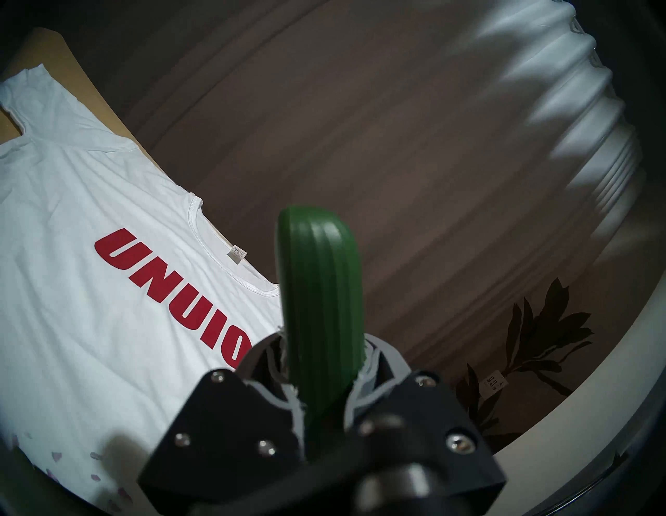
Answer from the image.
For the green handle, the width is 2.8 centimetres.
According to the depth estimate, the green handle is 8.1 centimetres from the camera.
